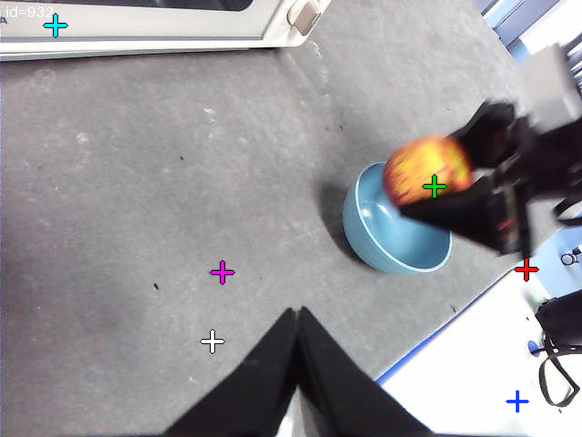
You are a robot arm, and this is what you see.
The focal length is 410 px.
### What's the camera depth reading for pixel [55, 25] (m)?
0.317 m

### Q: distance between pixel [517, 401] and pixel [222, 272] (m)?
0.354 m

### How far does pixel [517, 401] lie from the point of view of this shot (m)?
0.451 m

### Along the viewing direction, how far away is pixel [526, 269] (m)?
0.574 m

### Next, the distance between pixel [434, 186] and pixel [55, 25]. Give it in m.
0.318 m

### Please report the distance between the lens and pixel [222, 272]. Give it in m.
0.348 m

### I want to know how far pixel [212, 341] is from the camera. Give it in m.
0.319 m

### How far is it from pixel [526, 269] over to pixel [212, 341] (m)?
0.461 m

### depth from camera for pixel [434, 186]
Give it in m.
0.326 m

